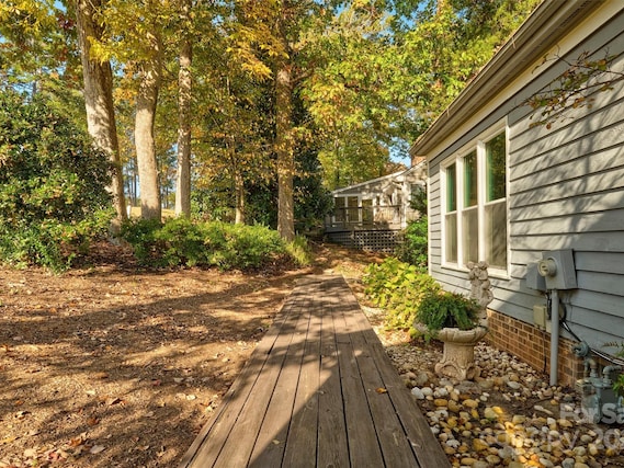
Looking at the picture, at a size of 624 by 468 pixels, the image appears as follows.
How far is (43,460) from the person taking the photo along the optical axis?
1.99 metres

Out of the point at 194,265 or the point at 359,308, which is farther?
the point at 194,265

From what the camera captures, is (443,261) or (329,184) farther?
(329,184)

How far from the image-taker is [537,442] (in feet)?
7.34

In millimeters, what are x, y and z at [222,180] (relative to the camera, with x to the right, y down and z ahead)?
(-3503, -2097, 14063)

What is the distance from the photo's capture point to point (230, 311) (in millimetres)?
5630

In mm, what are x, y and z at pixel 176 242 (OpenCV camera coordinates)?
(-3238, 210, 8623)

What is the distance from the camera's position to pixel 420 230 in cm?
943

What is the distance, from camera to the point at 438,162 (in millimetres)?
6655

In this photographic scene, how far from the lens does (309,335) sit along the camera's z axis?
4.15 m

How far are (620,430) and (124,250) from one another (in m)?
9.69

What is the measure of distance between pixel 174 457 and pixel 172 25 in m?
8.98

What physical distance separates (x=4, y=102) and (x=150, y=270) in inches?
156

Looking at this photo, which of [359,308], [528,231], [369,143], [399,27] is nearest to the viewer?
[528,231]

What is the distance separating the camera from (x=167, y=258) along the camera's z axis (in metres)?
8.53

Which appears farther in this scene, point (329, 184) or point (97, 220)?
point (329, 184)

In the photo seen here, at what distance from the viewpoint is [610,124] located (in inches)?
100

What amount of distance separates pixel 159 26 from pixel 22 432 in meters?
8.36

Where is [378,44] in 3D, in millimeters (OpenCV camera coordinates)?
(2081, -5889, 11038)

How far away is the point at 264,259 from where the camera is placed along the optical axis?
34.0ft

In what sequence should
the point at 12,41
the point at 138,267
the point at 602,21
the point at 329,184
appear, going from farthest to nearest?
the point at 329,184 > the point at 12,41 > the point at 138,267 > the point at 602,21

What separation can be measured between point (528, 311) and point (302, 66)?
10877mm

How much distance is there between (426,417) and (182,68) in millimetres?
10862
